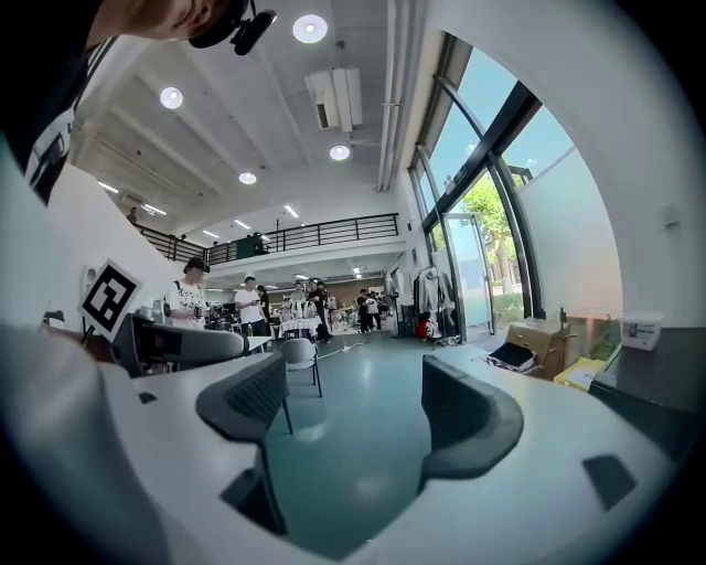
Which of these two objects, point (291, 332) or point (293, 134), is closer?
point (291, 332)

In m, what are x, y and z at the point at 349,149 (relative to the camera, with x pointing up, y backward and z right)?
(3.367, -3.816, -0.062)

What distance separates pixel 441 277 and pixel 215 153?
695.5cm

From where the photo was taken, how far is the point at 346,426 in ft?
3.637

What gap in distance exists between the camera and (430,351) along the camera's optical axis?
8.360ft

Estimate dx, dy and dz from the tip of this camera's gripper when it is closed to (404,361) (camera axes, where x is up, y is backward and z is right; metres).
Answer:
(-1.306, -2.289, 0.843)

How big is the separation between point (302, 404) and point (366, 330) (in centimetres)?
407.2

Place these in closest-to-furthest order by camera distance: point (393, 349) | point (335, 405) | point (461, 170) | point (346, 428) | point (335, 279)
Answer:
1. point (346, 428)
2. point (335, 405)
3. point (461, 170)
4. point (393, 349)
5. point (335, 279)

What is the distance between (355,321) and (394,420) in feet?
15.105

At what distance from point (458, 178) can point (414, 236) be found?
1.993 metres

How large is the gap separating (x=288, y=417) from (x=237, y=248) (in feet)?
19.988

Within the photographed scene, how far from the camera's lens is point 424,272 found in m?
3.189

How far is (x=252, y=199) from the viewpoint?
5023mm

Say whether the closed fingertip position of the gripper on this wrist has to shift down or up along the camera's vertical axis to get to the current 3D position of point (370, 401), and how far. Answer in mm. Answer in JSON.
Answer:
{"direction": "down", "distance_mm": 1245}

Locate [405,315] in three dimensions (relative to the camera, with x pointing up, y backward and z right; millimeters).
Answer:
(-1041, -4204, 1422)

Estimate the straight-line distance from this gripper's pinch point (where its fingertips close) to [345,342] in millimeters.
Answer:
4334

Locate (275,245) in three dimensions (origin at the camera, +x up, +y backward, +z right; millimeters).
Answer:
(1029, -5342, -2604)

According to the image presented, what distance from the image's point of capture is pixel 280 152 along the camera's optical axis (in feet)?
13.823

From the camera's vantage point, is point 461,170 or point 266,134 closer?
point 461,170

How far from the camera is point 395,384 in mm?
1744

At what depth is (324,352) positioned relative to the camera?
334.6 centimetres

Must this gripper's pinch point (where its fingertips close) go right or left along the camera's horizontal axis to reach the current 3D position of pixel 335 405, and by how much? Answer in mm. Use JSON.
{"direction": "left", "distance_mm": 151}

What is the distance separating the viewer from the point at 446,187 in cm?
240.1

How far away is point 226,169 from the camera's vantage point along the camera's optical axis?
4253 mm

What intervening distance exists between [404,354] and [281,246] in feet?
15.714

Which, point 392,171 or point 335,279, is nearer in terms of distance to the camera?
point 392,171

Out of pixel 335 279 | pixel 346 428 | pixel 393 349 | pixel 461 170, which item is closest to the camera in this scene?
pixel 346 428
